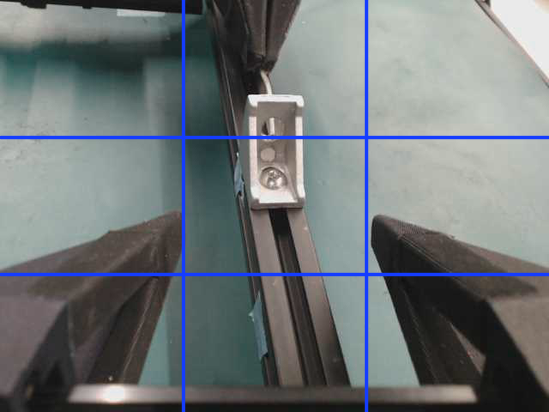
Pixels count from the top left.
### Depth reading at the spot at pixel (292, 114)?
18.8 centimetres

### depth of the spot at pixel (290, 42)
33.1 centimetres

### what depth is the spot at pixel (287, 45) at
32.9 centimetres

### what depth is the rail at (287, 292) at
16.9 centimetres

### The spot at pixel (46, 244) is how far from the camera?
20.7 centimetres

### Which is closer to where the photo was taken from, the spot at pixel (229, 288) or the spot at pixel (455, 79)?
The spot at pixel (229, 288)

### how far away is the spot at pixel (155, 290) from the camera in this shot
14.2 centimetres

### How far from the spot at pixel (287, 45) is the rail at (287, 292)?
20.1 centimetres

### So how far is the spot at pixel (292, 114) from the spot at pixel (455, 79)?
18.1 centimetres

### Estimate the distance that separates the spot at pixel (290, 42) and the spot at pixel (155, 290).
22.8 centimetres

